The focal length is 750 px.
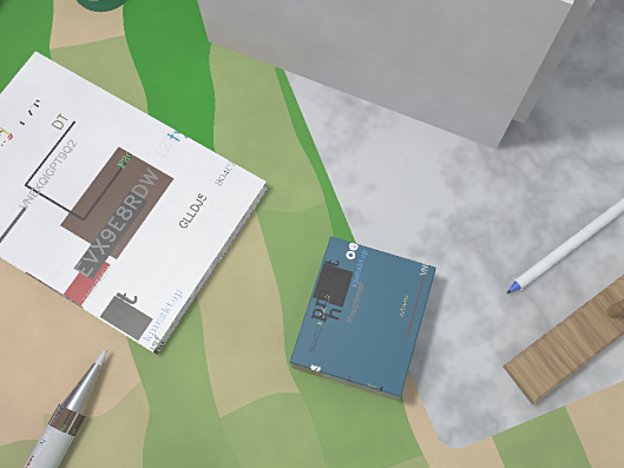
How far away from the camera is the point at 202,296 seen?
51.4 centimetres

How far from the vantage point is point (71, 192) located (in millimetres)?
523

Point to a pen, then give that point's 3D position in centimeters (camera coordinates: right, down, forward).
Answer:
(577, 239), at (18.3, 0.4, 51.2)

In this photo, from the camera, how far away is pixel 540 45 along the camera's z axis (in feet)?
1.34

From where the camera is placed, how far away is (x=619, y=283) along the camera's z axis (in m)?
0.50

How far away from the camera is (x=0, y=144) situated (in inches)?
21.06

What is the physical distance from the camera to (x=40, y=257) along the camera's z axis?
0.51 m

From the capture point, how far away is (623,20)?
1.872 feet

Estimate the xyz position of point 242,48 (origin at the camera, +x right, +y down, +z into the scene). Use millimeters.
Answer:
(-52, -138, 560)

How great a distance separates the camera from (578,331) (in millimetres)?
489

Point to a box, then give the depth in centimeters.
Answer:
[363, 318], 47.8 centimeters

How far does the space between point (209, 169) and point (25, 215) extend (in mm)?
128

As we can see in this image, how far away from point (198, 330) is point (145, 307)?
3.8cm

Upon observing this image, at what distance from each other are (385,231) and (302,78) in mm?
134

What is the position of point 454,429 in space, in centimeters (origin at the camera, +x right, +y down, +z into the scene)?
(9.2, 12.6, 48.4)

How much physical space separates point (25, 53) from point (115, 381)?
0.26 m
